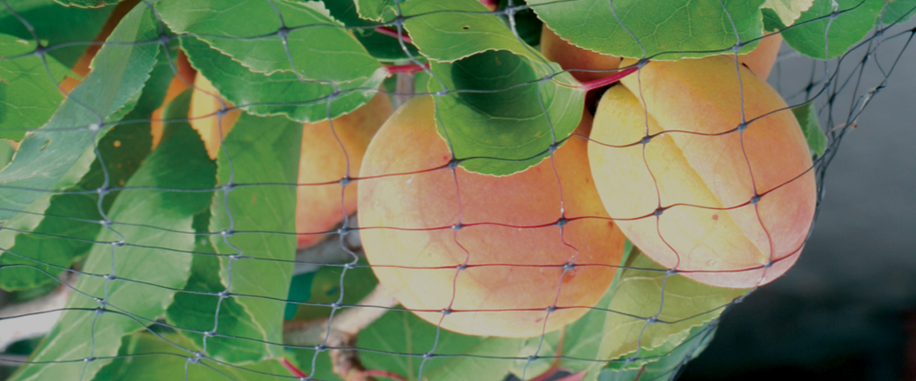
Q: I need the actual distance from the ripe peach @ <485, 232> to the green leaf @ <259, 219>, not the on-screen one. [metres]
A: 0.055 metres
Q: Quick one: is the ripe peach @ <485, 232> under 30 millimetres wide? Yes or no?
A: no
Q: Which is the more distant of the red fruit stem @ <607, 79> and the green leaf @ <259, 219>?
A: the green leaf
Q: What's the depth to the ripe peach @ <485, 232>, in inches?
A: 6.5 inches
